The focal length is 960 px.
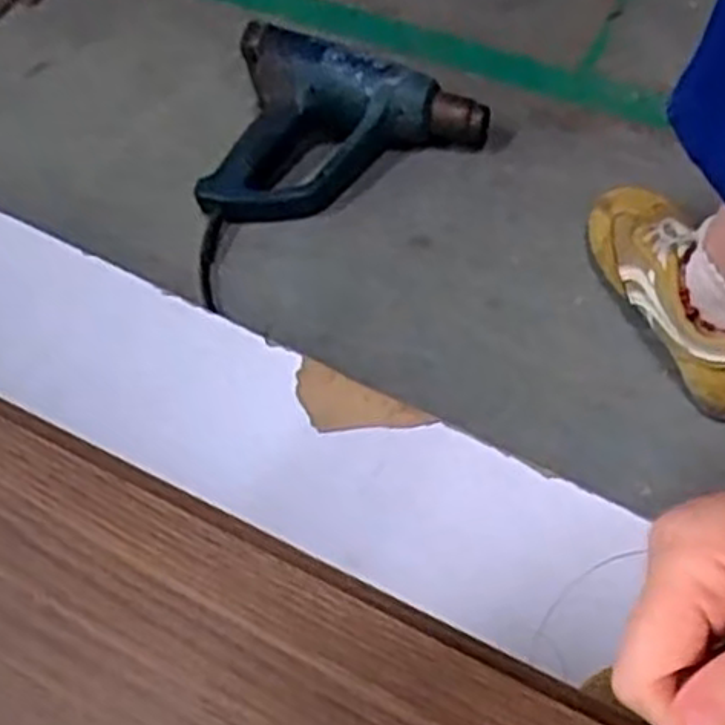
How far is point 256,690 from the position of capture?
237mm

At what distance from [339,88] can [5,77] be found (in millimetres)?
333

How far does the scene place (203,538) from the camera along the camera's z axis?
0.266 metres

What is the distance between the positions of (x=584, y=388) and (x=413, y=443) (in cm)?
25.2

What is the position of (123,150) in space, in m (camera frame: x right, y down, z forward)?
(-0.205, -0.181, 0.947)

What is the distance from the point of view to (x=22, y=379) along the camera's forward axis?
62.0cm

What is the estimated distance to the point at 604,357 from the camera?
787 millimetres

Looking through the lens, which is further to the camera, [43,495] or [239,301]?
[239,301]

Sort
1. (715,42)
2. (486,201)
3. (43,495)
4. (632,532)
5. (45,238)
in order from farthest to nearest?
(486,201) > (45,238) > (715,42) > (632,532) > (43,495)

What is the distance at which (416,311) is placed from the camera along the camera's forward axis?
83.7cm

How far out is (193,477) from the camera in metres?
0.571

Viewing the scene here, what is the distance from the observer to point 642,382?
763mm

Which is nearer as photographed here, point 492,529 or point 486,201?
point 492,529

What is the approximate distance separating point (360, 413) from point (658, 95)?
1.811 feet

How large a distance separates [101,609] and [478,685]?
10.1cm

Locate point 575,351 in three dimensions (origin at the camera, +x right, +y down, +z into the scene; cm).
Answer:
(17.9, -0.9, 79.3)

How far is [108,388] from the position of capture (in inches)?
24.05

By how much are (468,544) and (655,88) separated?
0.613 m

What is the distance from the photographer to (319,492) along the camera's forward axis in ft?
1.797

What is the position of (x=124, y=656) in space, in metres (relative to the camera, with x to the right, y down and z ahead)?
(-0.059, 0.075, 0.249)

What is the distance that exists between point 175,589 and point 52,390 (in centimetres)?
38.3

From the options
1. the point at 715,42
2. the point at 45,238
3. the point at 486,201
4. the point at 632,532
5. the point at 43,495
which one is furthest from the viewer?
the point at 486,201
